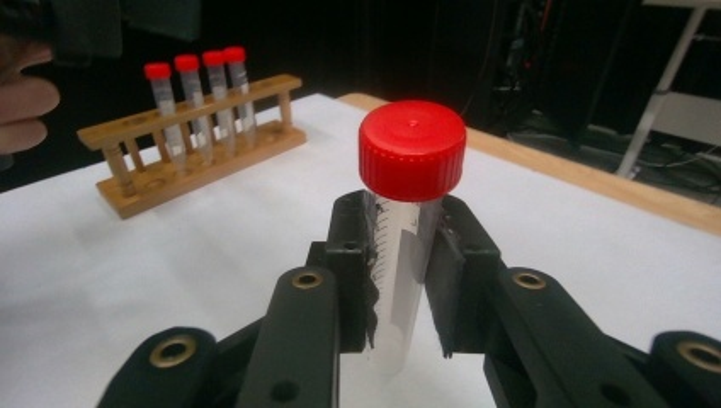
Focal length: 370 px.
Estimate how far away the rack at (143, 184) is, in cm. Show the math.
Real size ≈ 21.7 cm
Opposite edges: (111, 171), (291, 122)
Size in the image = √((291 - 111)² + (171 - 122)²) = 187 px
Distance = focal length × real size / size in the image = 370 × 21.7 / 187 = 42.9 cm
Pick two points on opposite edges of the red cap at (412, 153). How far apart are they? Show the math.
Real size ≈ 1.8 cm
Opposite edges: (412, 101), (412, 201)
Size in the image = 201 - 101 = 100 px
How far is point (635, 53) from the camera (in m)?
1.632
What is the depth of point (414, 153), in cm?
5.5
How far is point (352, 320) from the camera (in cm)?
7.8
